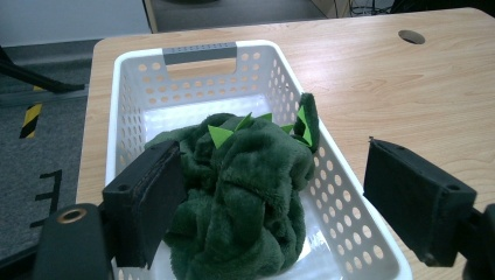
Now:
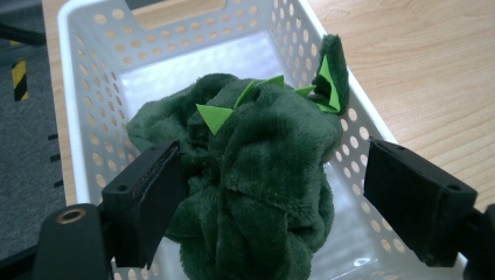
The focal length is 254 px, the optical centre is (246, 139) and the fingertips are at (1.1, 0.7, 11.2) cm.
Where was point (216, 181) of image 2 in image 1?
[212, 189]
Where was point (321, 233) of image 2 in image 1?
[293, 246]
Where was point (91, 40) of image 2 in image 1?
[131, 81]
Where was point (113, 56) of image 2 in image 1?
[143, 96]
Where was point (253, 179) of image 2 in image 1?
[243, 173]
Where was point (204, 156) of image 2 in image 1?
[205, 170]
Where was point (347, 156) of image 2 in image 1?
[318, 189]
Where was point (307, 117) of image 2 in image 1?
[285, 138]
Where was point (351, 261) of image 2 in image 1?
out of view
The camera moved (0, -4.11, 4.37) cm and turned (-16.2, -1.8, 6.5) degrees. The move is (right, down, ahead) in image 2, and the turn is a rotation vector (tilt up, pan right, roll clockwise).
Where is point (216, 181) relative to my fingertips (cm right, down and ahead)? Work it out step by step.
In image 1: (212, 189)
Lens distortion: small
Corrected for the turn = (212, 189) rotated by (16.2, 1.8, -6.5) degrees = (222, 120)
Shift in y = 120 - 181 = -61 px
Pixels from centre = 120 - 139 = -19 px
Depth = (focal length * move down - pixels from centre * move ahead) / shift = (254 * (-4.11) - (-19) * 4.37) / (-61) = (-1043.94 - (-83.03)) / (-61) = -960.91 / (-61) = 15.8 cm
Right of the camera = (x - centre x) * depth / focal length = (216 - 246) * 15.8 / 254 = -1.9 cm
Down from the camera = (y - centre y) * depth / focal length = (181 - 139) * 15.8 / 254 = 2.6 cm
From the fingertips = (right, down, depth) - fingertips = (-1.9, 2.6, 15.8) - (1.1, 0.7, 11.2) = (-3.0, 1.9, 4.6) cm
Between the fingers? no
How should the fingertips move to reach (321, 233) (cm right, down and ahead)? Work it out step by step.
In image 1: (293, 246)
Lens distortion: small
Corrected for the turn = (293, 246) rotated by (16.2, 1.8, -6.5) degrees = (305, 163)
Shift in y = 163 - 233 = -70 px
Pixels from centre = 163 - 139 = 24 px
Depth = (focal length * move down - pixels from centre * move ahead) / shift = (254 * (-4.11) - 24 * 4.37) / (-70) = (-1043.94 - 104.88) / (-70) = -1148.82 / (-70) = 16.4 cm
Right of the camera = (x - centre x) * depth / focal length = (321 - 246) * 16.4 / 254 = 4.8 cm
Down from the camera = (y - centre y) * depth / focal length = (233 - 139) * 16.4 / 254 = 6.1 cm
From the fingertips = (right, down, depth) - fingertips = (4.8, 6.1, 16.4) - (1.1, 0.7, 11.2) = (3.7, 5.4, 5.2) cm
Between the fingers? no
